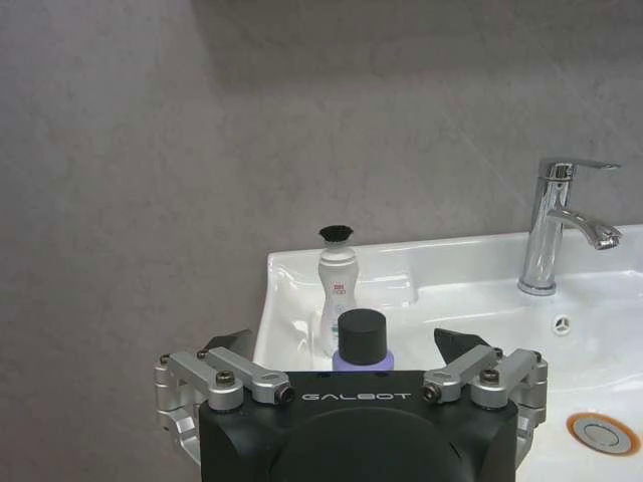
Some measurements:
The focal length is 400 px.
[request] Give me the range from the camera to point (541, 103). (in centimetres)
[reply] 57.7
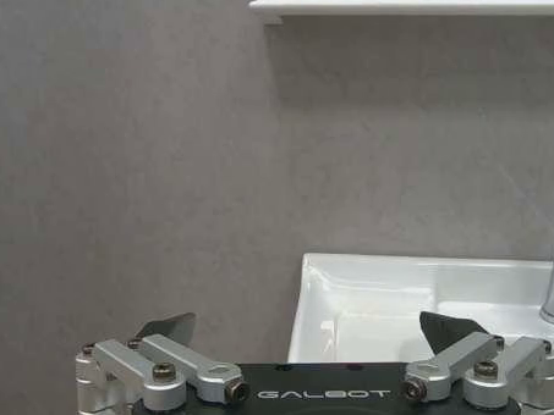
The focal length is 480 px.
[request] Give me the range from the camera to point (530, 105). (in centimetres)
[reply] 72.3
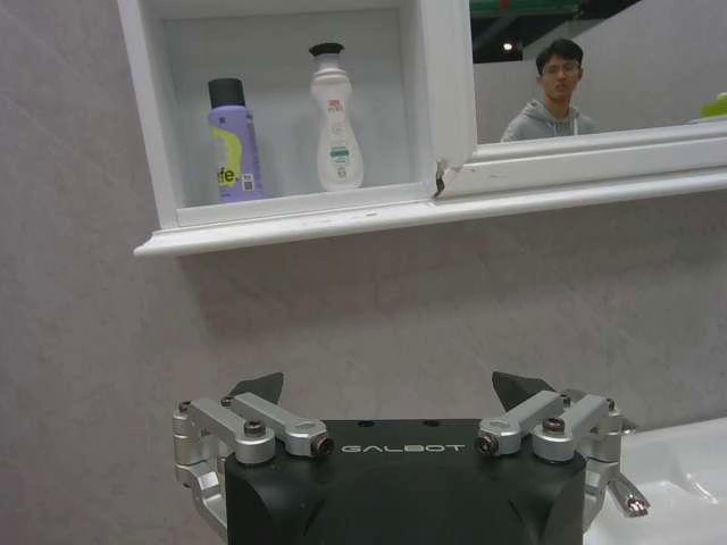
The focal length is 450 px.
[request] Give me the range from the camera to the cabinet shelf at (285, 223). (in centimetres)
[reply] 44.4
